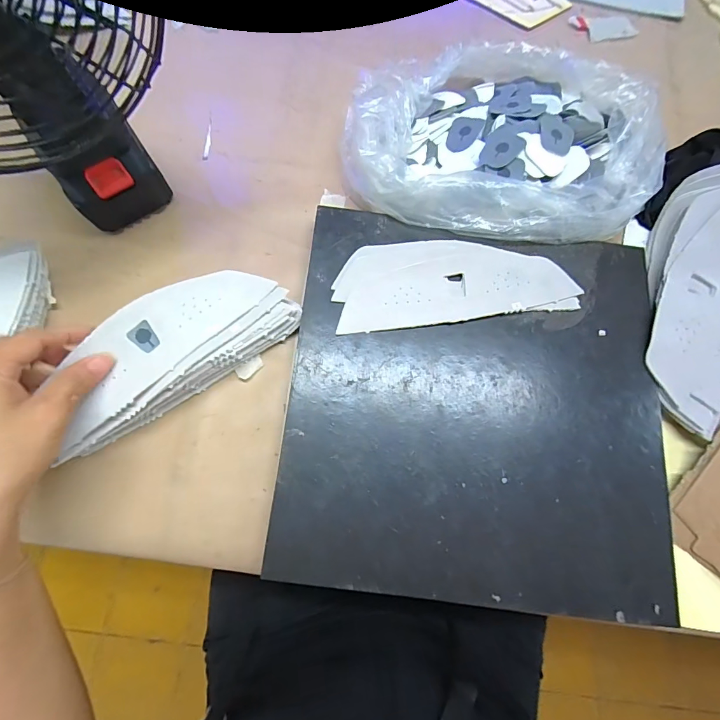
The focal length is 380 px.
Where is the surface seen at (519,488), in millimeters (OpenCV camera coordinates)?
(122, 97, 290)

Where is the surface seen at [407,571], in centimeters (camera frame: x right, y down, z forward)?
(3.4, 15.1, 27.3)

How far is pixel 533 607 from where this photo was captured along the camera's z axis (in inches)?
10.62

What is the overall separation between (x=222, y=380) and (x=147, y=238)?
16.1 centimetres

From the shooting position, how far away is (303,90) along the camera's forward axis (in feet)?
1.331

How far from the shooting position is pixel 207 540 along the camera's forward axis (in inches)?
11.51

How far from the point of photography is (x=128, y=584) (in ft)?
3.010

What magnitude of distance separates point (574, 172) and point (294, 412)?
32.4 centimetres

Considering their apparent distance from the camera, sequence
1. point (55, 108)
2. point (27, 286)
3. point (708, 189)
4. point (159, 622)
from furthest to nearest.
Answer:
point (159, 622)
point (708, 189)
point (27, 286)
point (55, 108)

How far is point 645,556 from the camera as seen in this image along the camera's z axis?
0.917 feet

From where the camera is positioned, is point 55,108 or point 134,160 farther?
point 134,160

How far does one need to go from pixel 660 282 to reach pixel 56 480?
1.723 feet

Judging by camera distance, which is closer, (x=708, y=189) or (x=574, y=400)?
(x=574, y=400)

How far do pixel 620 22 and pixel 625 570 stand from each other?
0.584 metres

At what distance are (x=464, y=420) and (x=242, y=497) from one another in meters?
0.186

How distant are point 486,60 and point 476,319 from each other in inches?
10.72

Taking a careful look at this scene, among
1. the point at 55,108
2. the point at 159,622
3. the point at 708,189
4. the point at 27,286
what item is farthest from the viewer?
the point at 159,622

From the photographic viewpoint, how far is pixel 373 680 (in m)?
0.339

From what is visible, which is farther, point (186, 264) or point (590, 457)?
point (186, 264)

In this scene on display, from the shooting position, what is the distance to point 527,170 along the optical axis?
343 mm

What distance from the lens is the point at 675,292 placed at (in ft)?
1.060

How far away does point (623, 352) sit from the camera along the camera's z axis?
0.321 meters

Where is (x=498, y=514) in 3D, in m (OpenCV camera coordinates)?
(0.103, 0.115, 0.285)
